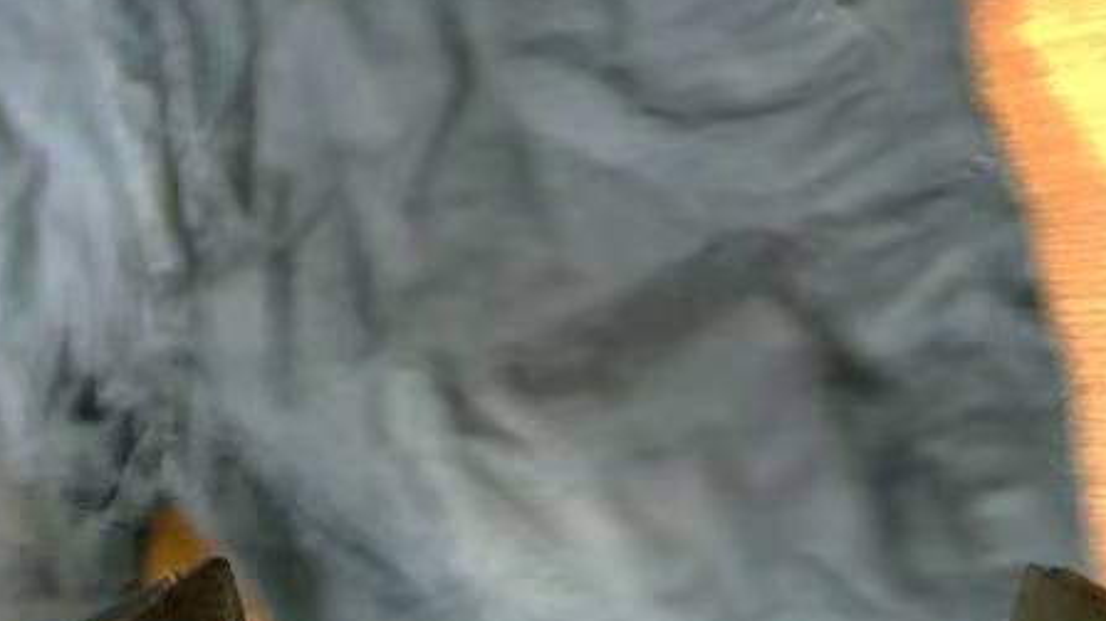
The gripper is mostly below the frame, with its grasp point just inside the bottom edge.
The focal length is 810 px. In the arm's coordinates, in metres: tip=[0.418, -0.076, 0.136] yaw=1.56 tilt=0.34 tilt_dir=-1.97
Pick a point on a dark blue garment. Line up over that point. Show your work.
Dark blue garment: at (441, 216)
Spot straight below the gripper: (809, 291)
Gap right in the image: about -0.120 m
Gap up in the image: about 0.013 m
Image right, in the arm's axes = (cos(yaw), sin(yaw)) = (cos(1.56), sin(1.56)) = (0.011, 1.000)
Image up, in the arm's axes = (-sin(yaw), cos(yaw)) = (-1.000, 0.011)
Move = gap right * image right + gap up * image up = -0.120 * (0.011, 1.000) + 0.013 * (-1.000, 0.011) = (-0.014, -0.120) m
Target = tip + move = (0.418, -0.076) + (-0.014, -0.120) = (0.404, -0.196) m
Length of the move = sqrt((-0.014)^2 + (-0.120)^2) = 0.121 m
Lined up before the move (within 0.02 m)? 0.121 >= 0.02, so no
